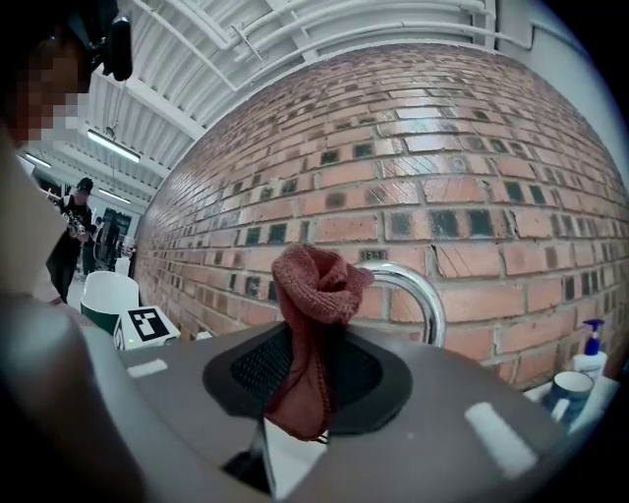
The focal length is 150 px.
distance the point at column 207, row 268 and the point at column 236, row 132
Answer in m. 0.785 meters.
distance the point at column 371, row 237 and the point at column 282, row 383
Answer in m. 0.233 meters.
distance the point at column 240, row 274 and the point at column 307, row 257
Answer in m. 0.322 meters.
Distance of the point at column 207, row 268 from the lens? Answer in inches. 16.9 inches.
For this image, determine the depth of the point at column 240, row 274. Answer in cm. 35.4 centimeters.
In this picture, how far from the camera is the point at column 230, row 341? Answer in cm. 6.3 centimeters.
